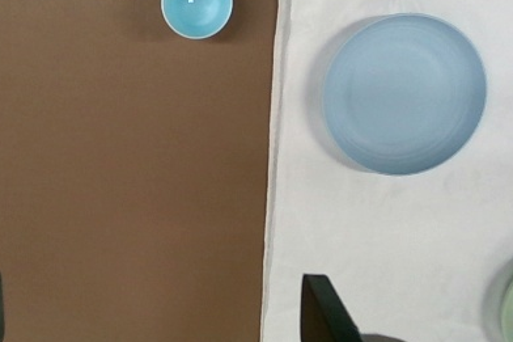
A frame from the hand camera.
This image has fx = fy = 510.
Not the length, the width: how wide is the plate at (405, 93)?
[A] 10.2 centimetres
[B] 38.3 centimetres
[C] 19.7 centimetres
[C]
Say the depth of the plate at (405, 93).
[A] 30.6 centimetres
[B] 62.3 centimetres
[B]
